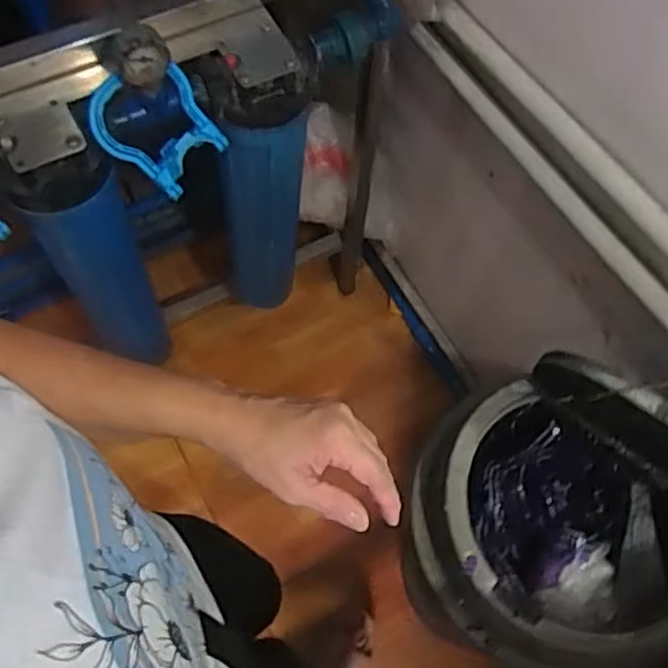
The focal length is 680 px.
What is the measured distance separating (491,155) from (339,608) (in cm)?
84.9

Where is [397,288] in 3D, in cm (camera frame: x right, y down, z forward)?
(14.3, -10.3, 155.3)

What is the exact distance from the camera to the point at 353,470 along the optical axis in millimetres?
448

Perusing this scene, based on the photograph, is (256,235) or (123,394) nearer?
(123,394)

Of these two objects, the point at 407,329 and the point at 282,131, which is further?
the point at 407,329

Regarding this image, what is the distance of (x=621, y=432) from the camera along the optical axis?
0.811 metres

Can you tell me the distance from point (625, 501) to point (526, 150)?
47.9 cm

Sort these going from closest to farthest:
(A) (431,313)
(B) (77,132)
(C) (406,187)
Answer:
(B) (77,132) → (C) (406,187) → (A) (431,313)

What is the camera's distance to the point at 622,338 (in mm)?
990

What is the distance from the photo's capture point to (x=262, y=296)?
1207 mm

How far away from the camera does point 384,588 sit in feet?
4.328

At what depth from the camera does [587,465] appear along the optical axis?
88.7cm

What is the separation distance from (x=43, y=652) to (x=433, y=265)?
3.990ft

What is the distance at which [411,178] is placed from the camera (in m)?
1.277

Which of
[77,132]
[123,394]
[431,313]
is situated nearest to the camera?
[123,394]

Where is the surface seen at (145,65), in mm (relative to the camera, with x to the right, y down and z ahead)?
(-185, -263, 672)

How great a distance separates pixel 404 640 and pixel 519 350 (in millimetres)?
591

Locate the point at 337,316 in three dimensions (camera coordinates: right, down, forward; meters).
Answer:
(0.007, -0.041, 1.583)

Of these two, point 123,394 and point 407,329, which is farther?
point 407,329

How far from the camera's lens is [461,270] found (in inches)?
52.39

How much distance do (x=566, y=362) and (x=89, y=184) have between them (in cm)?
53.3

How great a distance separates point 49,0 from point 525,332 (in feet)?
3.143

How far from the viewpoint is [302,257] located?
4.997 ft
